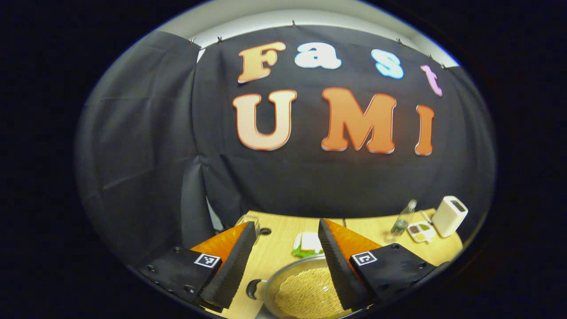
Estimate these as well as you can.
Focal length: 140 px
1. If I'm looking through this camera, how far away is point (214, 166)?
69.6 cm
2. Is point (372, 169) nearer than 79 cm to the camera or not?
yes
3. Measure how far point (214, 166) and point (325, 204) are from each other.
62.0 cm
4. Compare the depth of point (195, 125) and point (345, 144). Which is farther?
point (195, 125)
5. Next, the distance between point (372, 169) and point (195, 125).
88.0 cm
